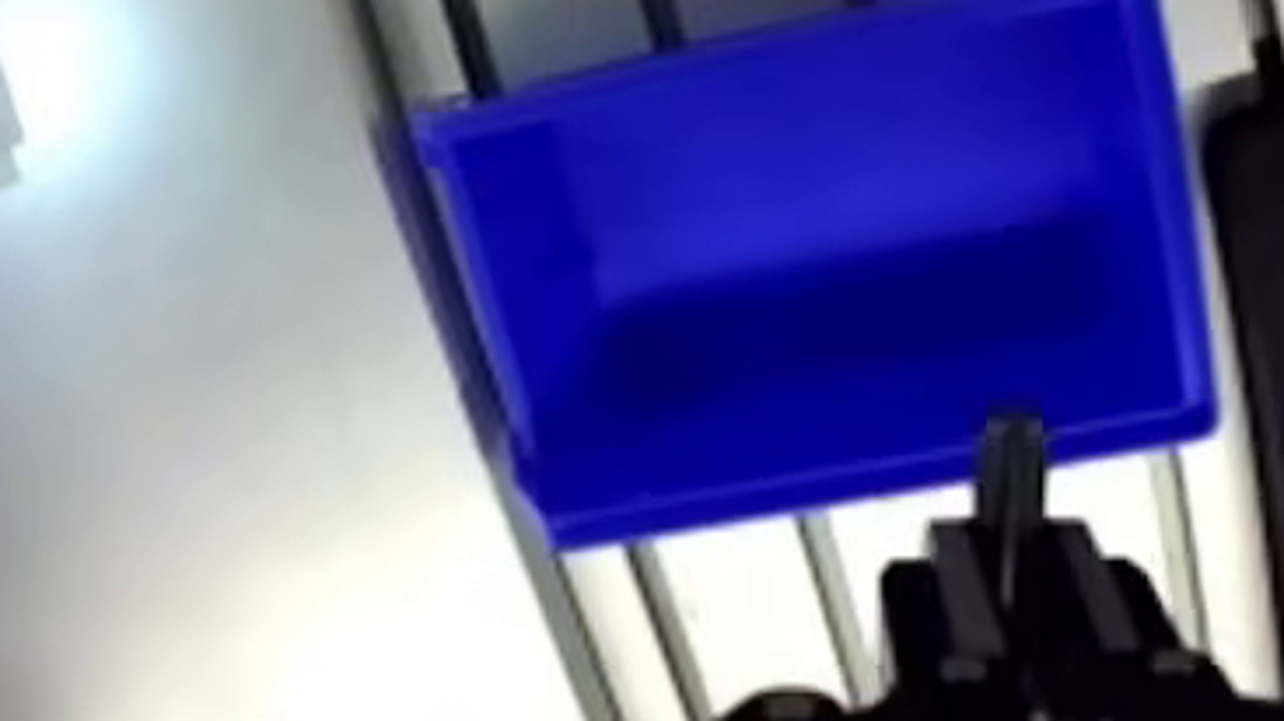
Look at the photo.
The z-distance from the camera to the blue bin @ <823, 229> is 34.3 cm.
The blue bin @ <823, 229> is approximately 10.2 cm in width.
